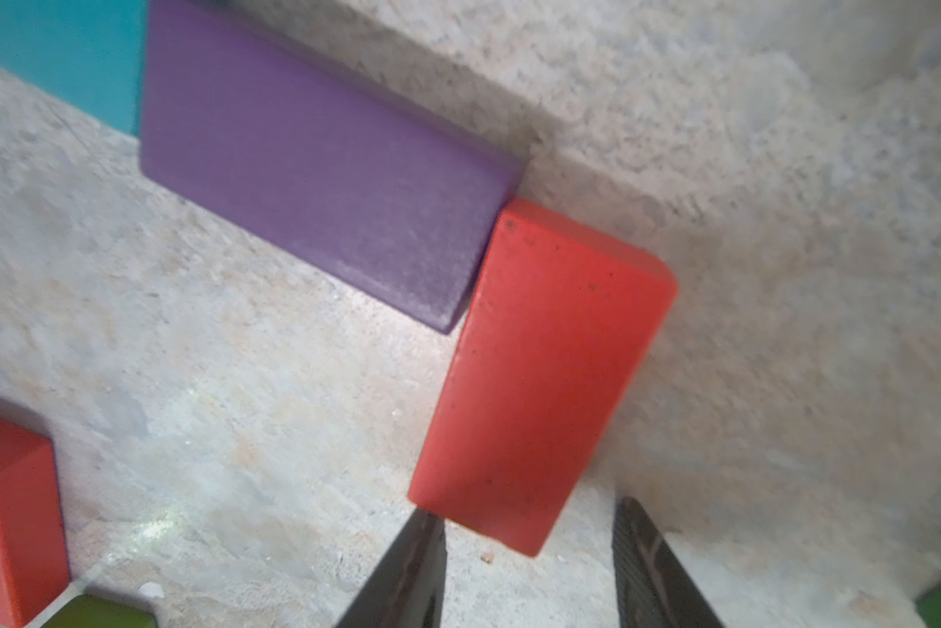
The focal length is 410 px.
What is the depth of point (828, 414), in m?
0.084
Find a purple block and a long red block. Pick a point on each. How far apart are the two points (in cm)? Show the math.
Purple block: pixel (307, 155), depth ≈ 6.6 cm
Long red block: pixel (573, 296), depth ≈ 6.6 cm
Difference across the image ≈ 4.7 cm
Depth difference = 6.6 − 6.6 = 0.0 cm
Total distance = √(difference across the image² + depth difference²) = √(4.7² + 0.0²) = 4.7 cm
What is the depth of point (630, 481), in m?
0.096
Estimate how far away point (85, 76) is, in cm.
6.8
